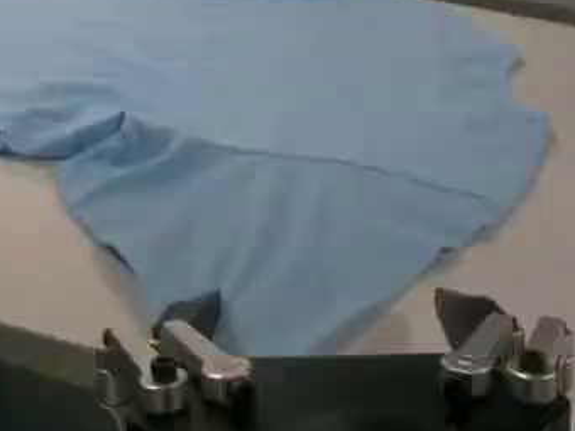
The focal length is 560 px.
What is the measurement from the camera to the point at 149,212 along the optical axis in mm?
263

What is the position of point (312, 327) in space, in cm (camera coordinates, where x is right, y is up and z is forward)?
(1.0, -4.3, 21.9)

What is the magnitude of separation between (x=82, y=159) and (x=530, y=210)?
236 mm

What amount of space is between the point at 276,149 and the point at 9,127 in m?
0.14

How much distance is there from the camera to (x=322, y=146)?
32.1 centimetres

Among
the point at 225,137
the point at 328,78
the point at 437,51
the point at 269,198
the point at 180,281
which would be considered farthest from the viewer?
the point at 437,51

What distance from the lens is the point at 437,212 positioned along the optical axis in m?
0.28

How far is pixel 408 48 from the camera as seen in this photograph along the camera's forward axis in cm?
45.4

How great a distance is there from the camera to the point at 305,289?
23.3cm

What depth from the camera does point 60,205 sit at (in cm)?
26.3

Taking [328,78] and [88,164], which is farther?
[328,78]

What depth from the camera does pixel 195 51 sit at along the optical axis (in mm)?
407

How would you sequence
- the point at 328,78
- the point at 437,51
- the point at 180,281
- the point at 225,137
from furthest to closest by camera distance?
the point at 437,51, the point at 328,78, the point at 225,137, the point at 180,281

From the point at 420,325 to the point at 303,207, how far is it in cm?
8.2

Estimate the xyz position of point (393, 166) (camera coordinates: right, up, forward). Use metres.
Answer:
(0.059, 0.027, 0.309)

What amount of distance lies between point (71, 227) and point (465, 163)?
8.41 inches

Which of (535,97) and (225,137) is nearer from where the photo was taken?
(225,137)

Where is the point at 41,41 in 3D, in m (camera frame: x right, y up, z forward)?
(-0.170, 0.121, 0.391)

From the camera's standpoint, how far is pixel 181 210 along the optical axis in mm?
266

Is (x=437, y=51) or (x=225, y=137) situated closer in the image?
(x=225, y=137)

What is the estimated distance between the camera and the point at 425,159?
0.32 metres

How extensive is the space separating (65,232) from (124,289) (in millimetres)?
44

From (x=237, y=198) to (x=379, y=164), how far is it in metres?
0.09
